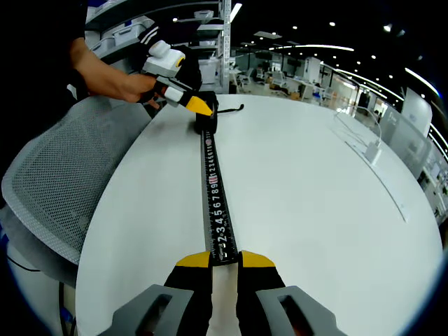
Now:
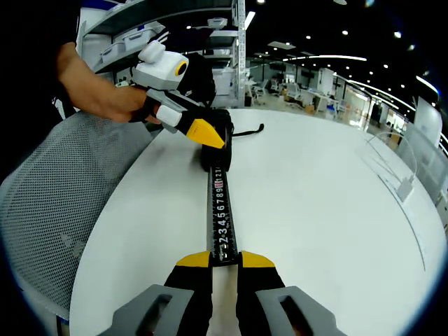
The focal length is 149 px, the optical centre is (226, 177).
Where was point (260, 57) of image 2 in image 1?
[245, 47]
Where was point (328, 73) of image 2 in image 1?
[315, 62]
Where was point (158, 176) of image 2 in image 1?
[160, 144]
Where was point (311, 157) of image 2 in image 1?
[283, 128]
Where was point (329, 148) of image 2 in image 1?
[301, 123]
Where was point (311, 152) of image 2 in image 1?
[283, 125]
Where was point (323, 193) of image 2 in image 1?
[290, 151]
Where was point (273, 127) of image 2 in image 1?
[252, 108]
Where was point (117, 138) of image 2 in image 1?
[119, 119]
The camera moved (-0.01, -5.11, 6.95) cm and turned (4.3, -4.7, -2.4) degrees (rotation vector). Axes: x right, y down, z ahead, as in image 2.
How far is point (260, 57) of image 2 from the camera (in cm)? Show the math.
Same point in image 1: (245, 47)
Lens distortion: too large to triangulate
Depth by eye ≈ 403.6 cm
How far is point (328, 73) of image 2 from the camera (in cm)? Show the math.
Same point in image 1: (315, 62)
Lens distortion: too large to triangulate
Depth by eye ≈ 333.3 cm
